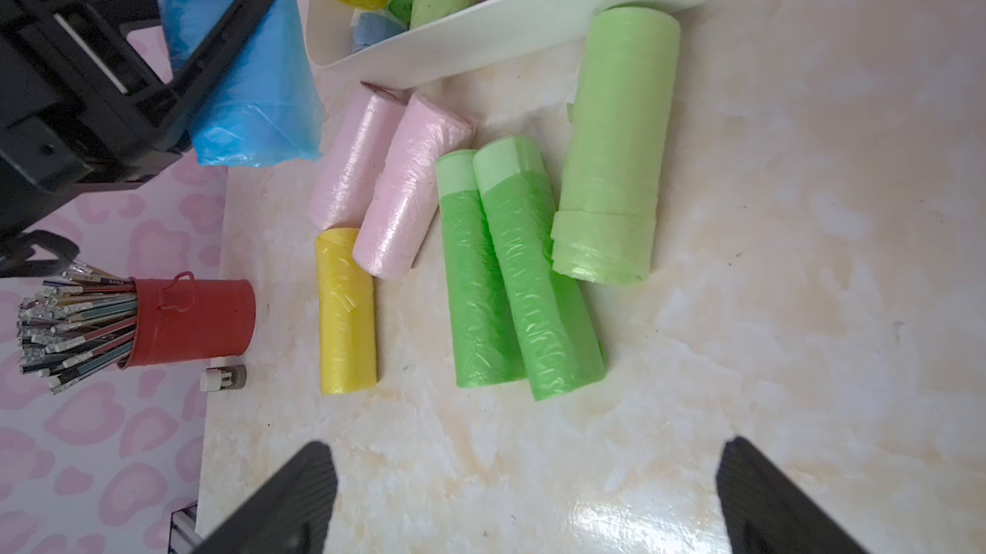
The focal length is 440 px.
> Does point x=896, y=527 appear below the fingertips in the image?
Yes.
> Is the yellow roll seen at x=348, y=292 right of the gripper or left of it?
I'm going with left.
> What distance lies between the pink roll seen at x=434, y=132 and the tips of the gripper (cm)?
The fingertips are 25.6 centimeters from the pink roll seen at x=434, y=132.
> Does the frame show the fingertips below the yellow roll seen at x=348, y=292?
Yes.
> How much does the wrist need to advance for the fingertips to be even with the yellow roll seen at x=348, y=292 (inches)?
9.6 inches or so.
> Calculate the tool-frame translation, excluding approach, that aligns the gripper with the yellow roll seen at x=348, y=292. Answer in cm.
Aligning the claw with the yellow roll seen at x=348, y=292 in the gripper's own frame takes 14.7 centimeters to the left and 13.2 centimeters down.
